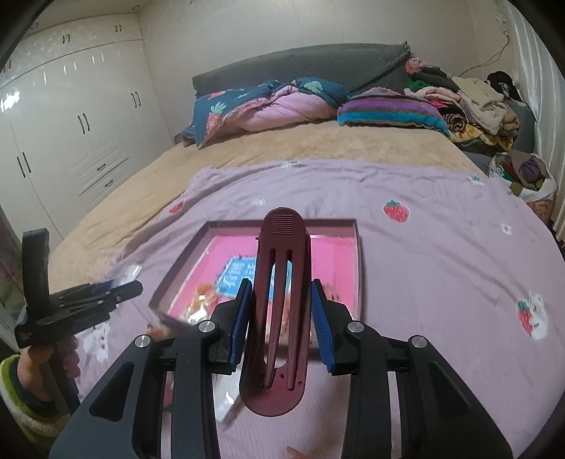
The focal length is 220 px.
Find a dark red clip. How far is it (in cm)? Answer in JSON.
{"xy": [269, 391], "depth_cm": 8.3}
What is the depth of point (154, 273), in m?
0.391
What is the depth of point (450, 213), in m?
0.353
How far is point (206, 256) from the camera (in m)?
0.408
